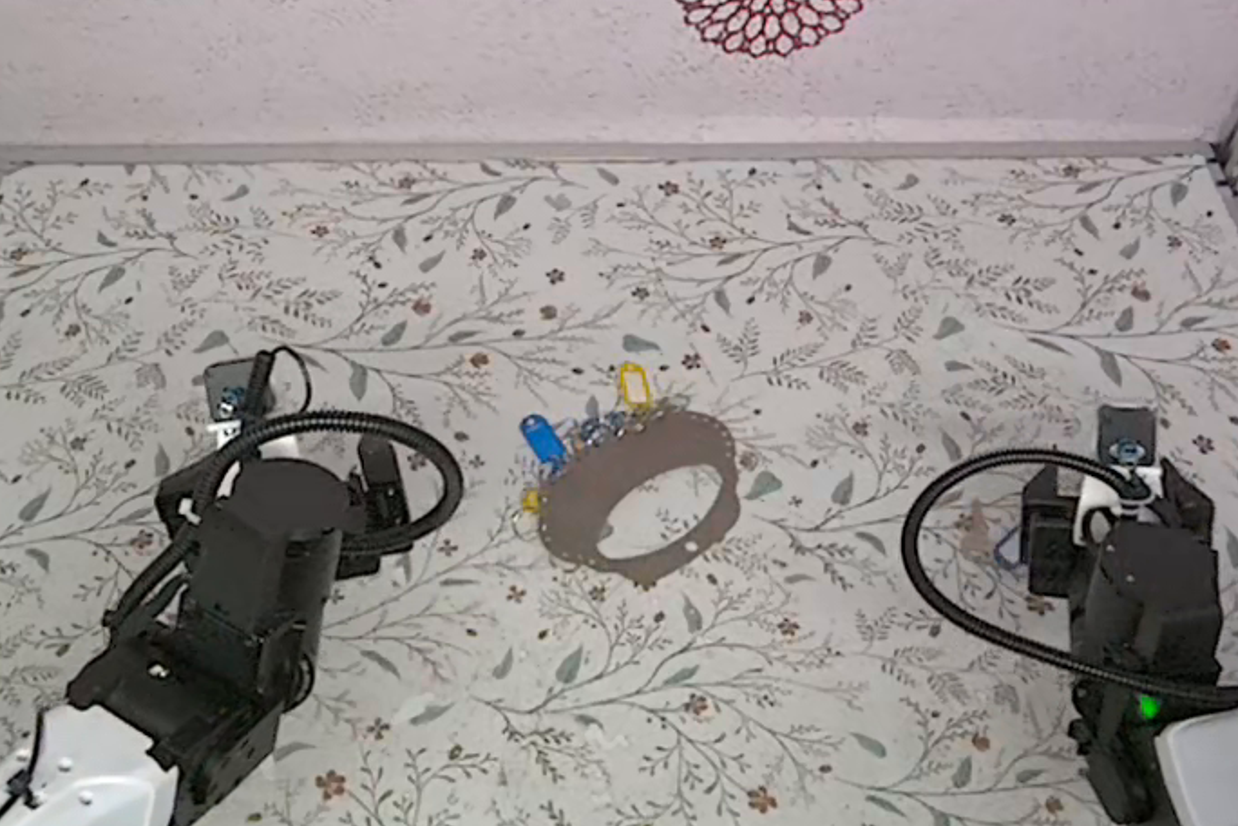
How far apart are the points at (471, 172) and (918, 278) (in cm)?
40.8
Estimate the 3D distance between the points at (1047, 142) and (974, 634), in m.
0.676
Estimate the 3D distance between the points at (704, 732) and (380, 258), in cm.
48.6
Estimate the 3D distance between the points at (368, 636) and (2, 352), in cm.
40.3
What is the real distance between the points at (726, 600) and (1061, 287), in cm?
42.6
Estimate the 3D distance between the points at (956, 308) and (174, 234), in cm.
67.7
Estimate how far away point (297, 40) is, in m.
1.182
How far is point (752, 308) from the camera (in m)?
1.132
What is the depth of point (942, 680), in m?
0.924
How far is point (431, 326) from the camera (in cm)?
111.5
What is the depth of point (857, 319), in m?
1.130
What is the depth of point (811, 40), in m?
1.205
